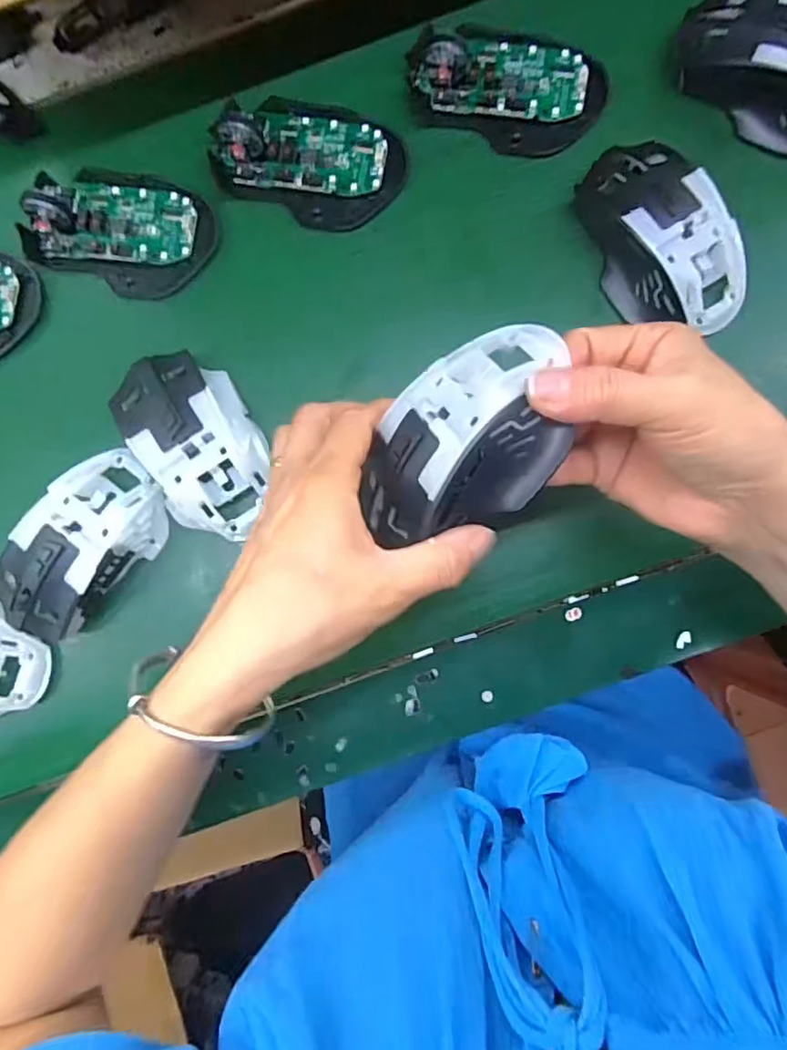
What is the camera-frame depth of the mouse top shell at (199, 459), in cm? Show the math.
Edges: (135, 362), (248, 534)
Actual size parallel to the image plane ≈ 11.6 cm
Size in the image = √((248 − 135)² + (534 − 362)²) = 206 px
Focal length ≈ 590 px
Depth = focal length × actual size / size in the image = 590 × 11.6 / 206 = 33.2 cm
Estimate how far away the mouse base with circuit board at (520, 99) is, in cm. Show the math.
Edges: (405, 67), (605, 107)
Actual size parallel to the image plane ≈ 12.0 cm
Size in the image = √((605 − 405)² + (107 − 67)²) = 204 px
Depth = focal length × actual size / size in the image = 590 × 12.0 / 204 = 34.7 cm
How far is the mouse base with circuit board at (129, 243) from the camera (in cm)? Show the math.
Edges: (16, 223), (216, 252)
Actual size parallel to the image plane ≈ 12.1 cm
Size in the image = √((216 − 16)² + (252 − 223)²) = 202 px
Depth = focal length × actual size / size in the image = 590 × 12.1 / 202 = 35.3 cm
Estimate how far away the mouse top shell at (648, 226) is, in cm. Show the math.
Edges: (653, 140), (653, 322)
Actual size parallel to the image plane ≈ 10.2 cm
Size in the image = 322 − 140 = 182 px
Depth = focal length × actual size / size in the image = 590 × 10.2 / 182 = 33.1 cm
